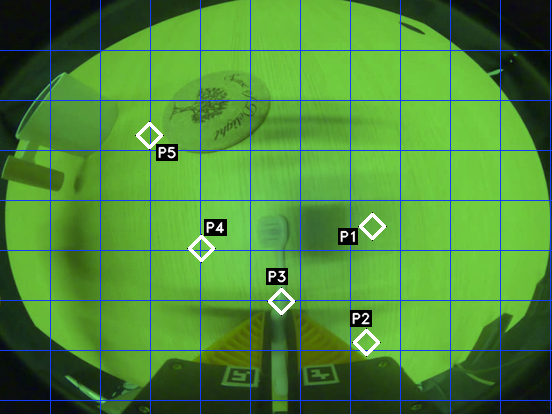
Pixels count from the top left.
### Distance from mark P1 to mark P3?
10 centimeters

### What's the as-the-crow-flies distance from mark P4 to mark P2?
18 centimeters

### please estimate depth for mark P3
15 centimeters

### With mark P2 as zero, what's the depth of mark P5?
4 centimeters

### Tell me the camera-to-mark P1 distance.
16 centimeters

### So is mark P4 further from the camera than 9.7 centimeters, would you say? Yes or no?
Yes

